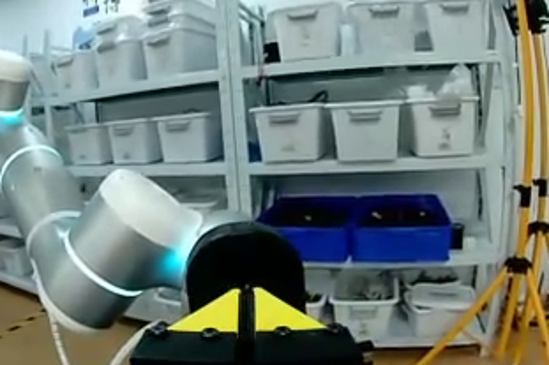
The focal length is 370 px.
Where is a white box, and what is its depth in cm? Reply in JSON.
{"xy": [366, 126], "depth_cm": 135.8}
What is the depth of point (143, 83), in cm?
173.9
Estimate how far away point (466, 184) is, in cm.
178.2
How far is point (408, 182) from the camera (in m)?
1.90
